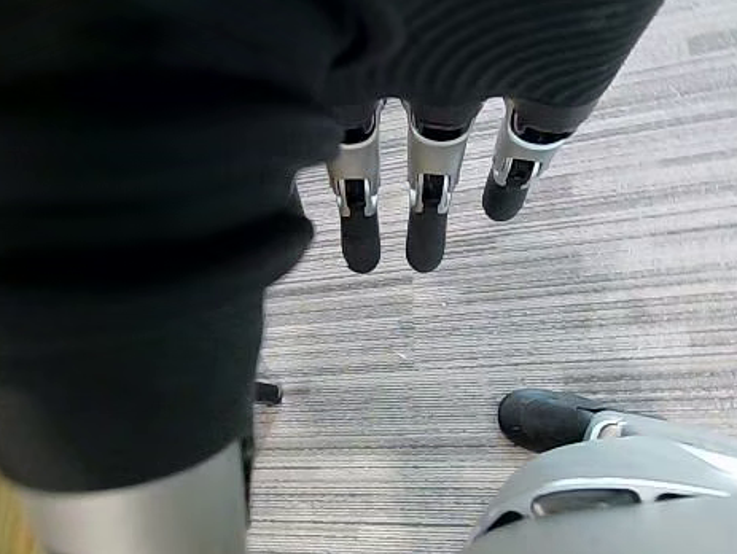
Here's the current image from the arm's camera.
Which one is closer up, the spot at (317, 330) or the spot at (540, 330)? Answer: The spot at (540, 330)
How far is it from the spot at (557, 366) over to the spot at (464, 83)? Measure in cm. Answer: 50.5cm
Is the floor at (731, 226) at less than 30cm from the camera? Return a boolean. Answer: False
